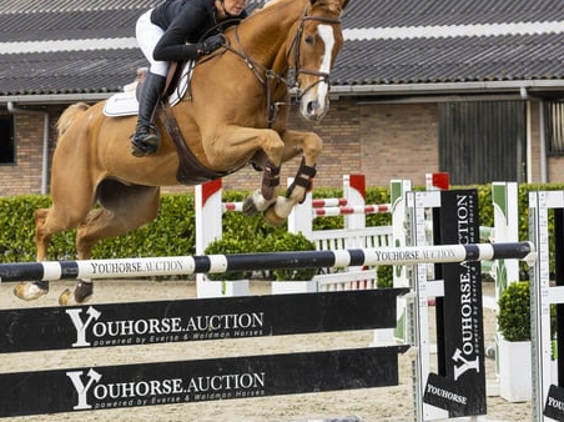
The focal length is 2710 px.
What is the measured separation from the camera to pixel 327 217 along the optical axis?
34994 millimetres

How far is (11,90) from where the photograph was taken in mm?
42178

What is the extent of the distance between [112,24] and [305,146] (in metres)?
35.0

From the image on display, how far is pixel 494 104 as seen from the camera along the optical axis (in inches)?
1619

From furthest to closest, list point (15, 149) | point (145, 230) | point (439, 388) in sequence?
point (15, 149) > point (145, 230) > point (439, 388)

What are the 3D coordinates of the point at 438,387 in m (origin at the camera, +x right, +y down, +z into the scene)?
(0.91, 1.02, 15.73)

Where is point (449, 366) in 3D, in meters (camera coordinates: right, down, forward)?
(0.97, 0.90, 15.68)

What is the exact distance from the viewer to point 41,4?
5072 centimetres

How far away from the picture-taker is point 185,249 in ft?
115

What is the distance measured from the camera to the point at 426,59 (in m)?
41.3

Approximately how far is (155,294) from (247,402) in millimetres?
14124

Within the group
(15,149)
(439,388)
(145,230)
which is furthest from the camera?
(15,149)

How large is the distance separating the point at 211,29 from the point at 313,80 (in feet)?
4.82

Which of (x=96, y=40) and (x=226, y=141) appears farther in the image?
(x=96, y=40)

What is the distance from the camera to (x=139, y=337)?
536 inches

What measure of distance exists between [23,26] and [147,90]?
116ft

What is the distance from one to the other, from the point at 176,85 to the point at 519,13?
30768 mm

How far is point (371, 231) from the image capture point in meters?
25.9

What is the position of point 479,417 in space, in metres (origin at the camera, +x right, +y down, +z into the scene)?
(1.19, 1.24, 16.27)

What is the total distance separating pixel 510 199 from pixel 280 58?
241 inches

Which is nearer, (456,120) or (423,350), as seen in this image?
(423,350)

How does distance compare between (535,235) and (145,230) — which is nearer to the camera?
(535,235)

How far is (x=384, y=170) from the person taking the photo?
135 feet
